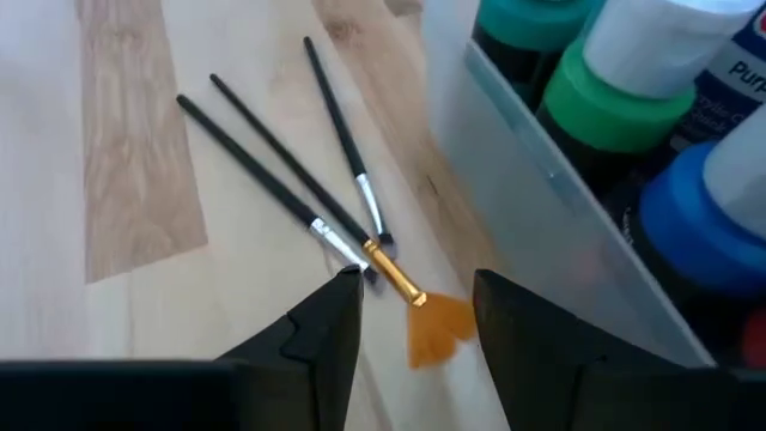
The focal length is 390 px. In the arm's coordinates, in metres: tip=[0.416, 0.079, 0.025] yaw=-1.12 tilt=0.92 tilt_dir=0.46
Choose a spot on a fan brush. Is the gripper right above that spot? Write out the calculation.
Fan brush: pixel (421, 314)
Spot straight below the gripper: (411, 325)
Gap right in the picture ≈ 0.004 m
Gap up in the picture ≈ 0.004 m
Picture right, in the arm's axes = (cos(yaw), sin(yaw)) = (cos(-1.12), sin(-1.12)) = (0.436, -0.900)
Picture up, in the arm's axes = (-sin(yaw), cos(yaw)) = (0.900, 0.436)
Move = gap right × picture right + gap up × picture up = 0.004 × (0.436, -0.900) + 0.004 × (0.900, 0.436) = (0.005, -0.002) m
New position = tip + move = (0.416, 0.079) + (0.005, -0.002) = (0.421, 0.077) m
Length of the move = √(0.005² + (-0.002)²) = 0.005 m
Lined up (within 0.02 m)? 0.005 < 0.02, so yes
